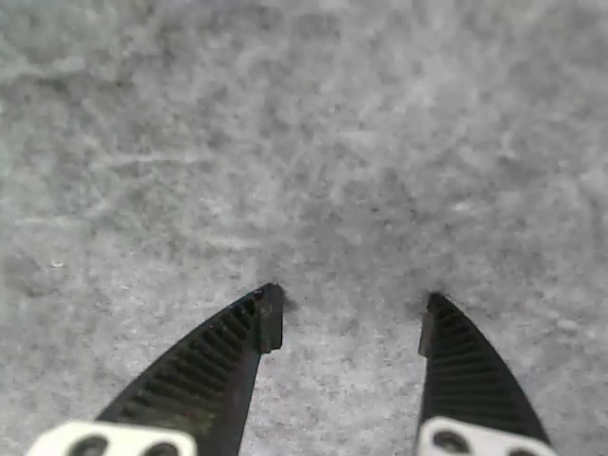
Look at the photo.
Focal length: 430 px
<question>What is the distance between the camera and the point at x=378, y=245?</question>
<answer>roughly 0.107 metres</answer>
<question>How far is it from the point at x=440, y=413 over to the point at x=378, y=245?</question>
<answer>roughly 0.041 metres</answer>
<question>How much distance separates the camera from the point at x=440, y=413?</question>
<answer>roughly 0.080 metres</answer>
